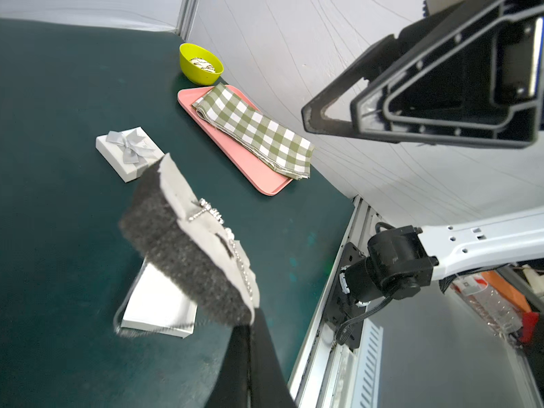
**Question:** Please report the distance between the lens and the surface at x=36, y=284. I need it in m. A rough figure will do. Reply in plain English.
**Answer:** Its depth is about 0.21 m.

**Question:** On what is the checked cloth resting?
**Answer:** On the pink tray

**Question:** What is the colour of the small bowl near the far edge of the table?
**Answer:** The bowl is yellow-green.

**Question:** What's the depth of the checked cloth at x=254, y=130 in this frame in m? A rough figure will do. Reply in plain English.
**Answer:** About 0.57 m.

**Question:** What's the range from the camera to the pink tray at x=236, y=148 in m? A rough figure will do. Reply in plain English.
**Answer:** Close to 0.50 m.

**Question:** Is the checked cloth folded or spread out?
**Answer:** The checked cloth is folded.

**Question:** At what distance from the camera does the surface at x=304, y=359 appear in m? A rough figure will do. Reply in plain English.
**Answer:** The depth is 0.33 m.

